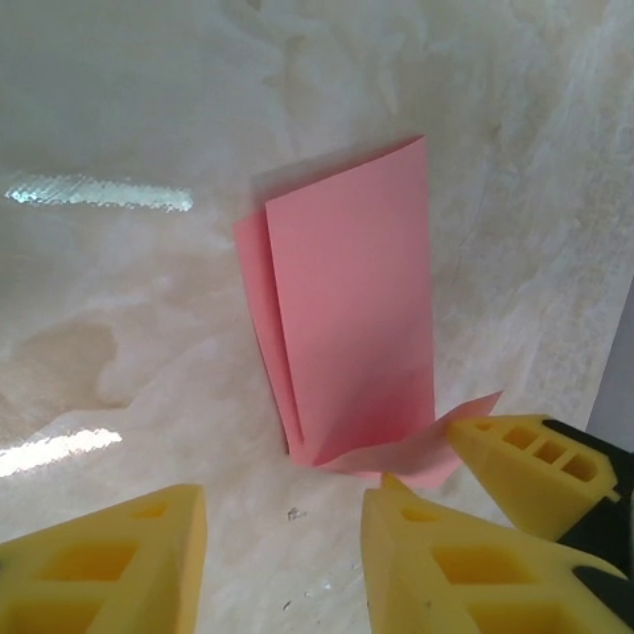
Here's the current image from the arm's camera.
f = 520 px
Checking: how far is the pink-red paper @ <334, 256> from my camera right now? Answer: 184 mm
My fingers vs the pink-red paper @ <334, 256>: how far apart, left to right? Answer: right by 17 mm
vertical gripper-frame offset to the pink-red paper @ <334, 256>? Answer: up by 12 mm
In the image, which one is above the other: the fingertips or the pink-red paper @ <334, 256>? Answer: the pink-red paper @ <334, 256>
